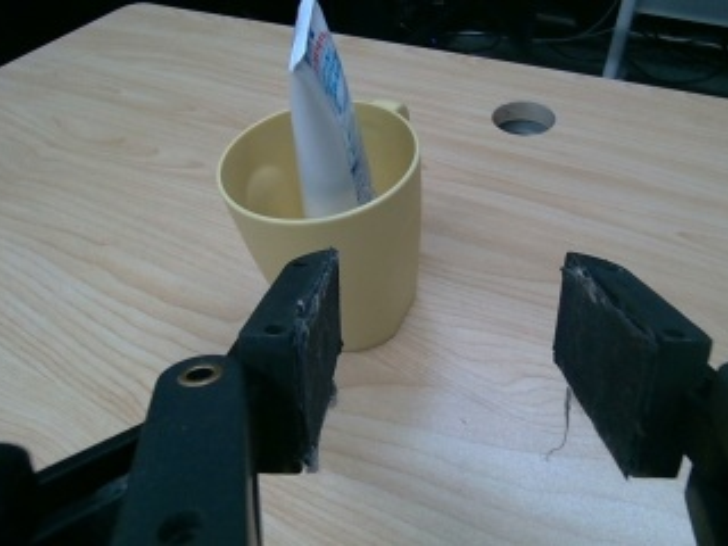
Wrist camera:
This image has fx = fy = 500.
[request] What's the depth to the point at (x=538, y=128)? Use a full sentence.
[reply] The photo places the point at (x=538, y=128) at a depth of 0.396 m.
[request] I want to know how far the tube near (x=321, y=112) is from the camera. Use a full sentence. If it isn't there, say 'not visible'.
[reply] The camera is separated from the tube near (x=321, y=112) by 0.162 m.
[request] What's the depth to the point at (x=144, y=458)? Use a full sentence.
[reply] The point at (x=144, y=458) lies at roughly 0.056 m from the camera.
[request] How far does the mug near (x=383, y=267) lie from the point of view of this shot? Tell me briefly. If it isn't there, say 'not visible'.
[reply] The depth of the mug near (x=383, y=267) is 0.215 m.
